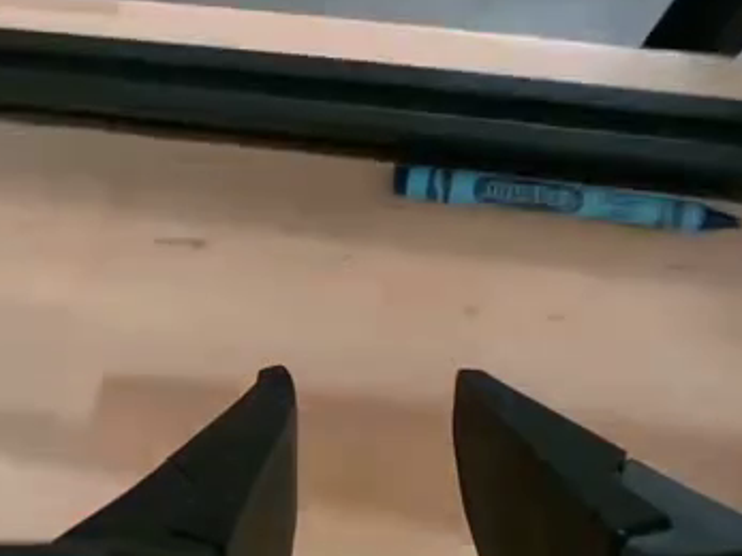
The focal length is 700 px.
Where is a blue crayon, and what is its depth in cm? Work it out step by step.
Position in the image: (433, 184)
Edges: (394, 179), (738, 221)
Span in pixels = √((738 − 394)² + (221 − 179)²) = 347 px
True span ≈ 9.4 cm
Distance = focal length × true span ÷ span in pixels = 700 × 9.4 ÷ 347 = 19.0 cm
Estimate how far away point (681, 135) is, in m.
0.18
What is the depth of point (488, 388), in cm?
9.5
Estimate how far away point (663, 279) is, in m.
0.19
